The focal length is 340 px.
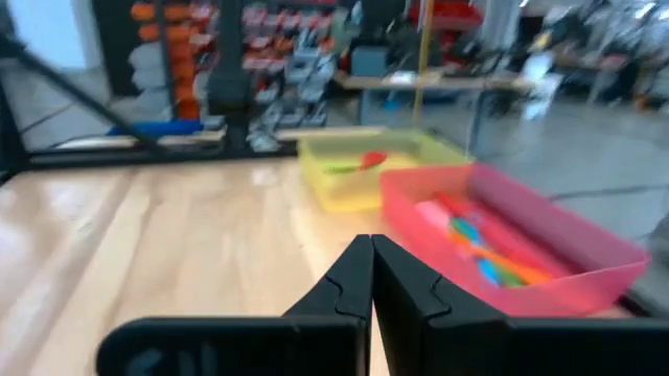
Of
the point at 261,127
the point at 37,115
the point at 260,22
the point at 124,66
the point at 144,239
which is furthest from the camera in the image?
the point at 124,66

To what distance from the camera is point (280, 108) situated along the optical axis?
88.28 inches

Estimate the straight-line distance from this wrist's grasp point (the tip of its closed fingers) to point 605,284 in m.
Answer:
0.32

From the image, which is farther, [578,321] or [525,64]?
[525,64]

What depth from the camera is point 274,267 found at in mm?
384

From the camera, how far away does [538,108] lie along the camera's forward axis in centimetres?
418.8

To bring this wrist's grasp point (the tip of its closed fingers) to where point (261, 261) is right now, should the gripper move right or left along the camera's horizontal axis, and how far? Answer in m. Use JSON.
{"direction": "left", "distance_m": 0.097}

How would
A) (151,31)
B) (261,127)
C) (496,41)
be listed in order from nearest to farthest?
(261,127) → (151,31) → (496,41)

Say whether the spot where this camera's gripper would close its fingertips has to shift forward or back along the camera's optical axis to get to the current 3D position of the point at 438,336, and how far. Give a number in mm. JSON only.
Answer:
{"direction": "back", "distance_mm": 56}

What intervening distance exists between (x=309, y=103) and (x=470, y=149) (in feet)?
5.27

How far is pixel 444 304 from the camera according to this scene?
0.06m

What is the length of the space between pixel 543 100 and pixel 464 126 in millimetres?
1276

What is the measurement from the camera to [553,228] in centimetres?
41.5

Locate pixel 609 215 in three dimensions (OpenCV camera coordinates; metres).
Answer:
(1.829, 0.171, 2.241)

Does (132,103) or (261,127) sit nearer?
(261,127)

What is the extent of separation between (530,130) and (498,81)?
1841mm

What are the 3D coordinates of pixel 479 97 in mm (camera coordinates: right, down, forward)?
(1236, -802, 2921)

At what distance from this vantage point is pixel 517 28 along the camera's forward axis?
15.783ft

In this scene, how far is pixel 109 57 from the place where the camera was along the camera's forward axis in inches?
130.60

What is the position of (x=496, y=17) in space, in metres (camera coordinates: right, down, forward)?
(2.249, -2.444, 4.736)

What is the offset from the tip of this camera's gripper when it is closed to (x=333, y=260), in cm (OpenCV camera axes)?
(-1.4, 6.5, 29.3)

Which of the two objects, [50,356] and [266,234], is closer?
[50,356]

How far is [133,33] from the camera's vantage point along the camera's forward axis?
3261 millimetres

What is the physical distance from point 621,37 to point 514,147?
2.88m

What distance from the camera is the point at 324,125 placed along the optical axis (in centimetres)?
233.6

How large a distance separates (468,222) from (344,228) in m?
0.17

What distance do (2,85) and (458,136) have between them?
342.0 centimetres
